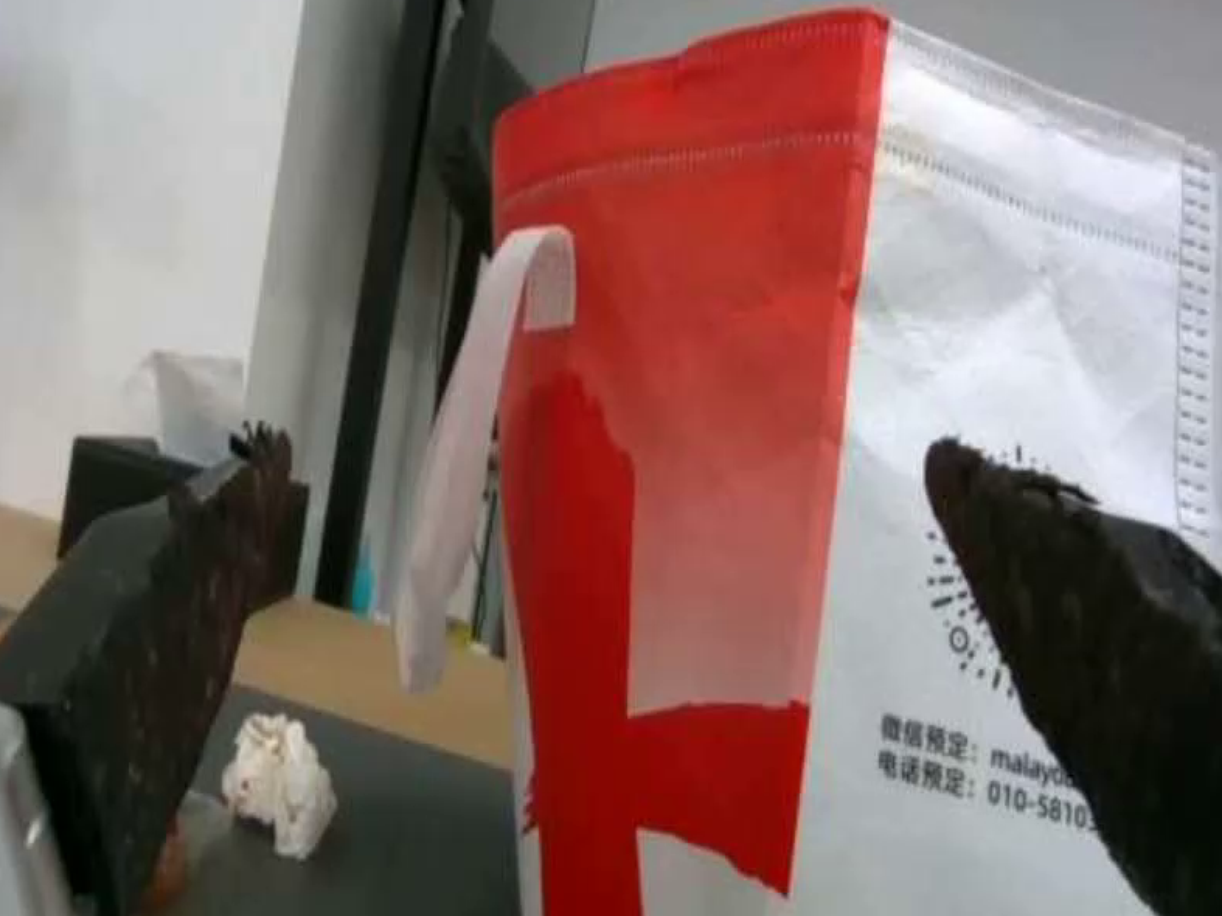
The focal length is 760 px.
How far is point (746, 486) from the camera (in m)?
0.188
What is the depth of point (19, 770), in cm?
6.5
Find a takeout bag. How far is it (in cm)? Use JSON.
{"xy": [811, 246], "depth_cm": 18.8}
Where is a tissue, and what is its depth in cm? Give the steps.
Position in the image: (277, 781)
Edge pixels: (228, 767), (335, 803)
Size in the image = √((335 - 228)² + (803 - 767)²) = 113 px
Actual size ≈ 6.0 cm
Depth = focal length · actual size / size in the image = 760 · 6.0 / 113 = 40.4 cm
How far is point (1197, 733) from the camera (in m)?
0.075
